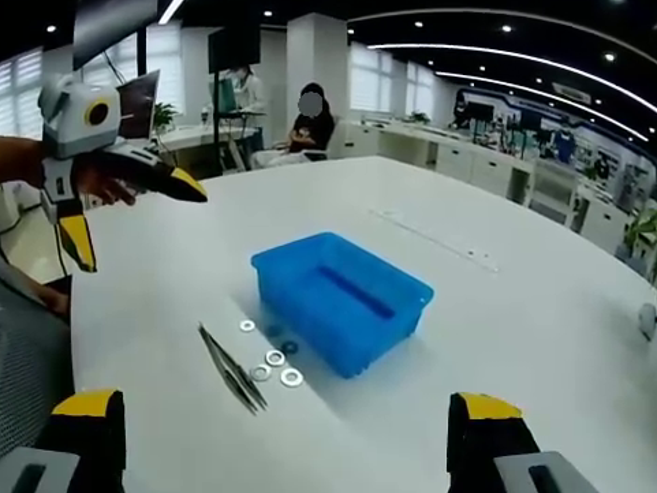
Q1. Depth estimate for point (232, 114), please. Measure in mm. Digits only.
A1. 1770

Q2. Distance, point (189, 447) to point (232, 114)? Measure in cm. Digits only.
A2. 201.0

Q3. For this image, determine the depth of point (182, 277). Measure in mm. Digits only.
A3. 349

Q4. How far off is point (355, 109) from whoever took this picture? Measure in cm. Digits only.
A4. 496.1

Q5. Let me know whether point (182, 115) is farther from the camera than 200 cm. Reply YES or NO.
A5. YES

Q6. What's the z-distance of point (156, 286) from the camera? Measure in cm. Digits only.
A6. 32.7

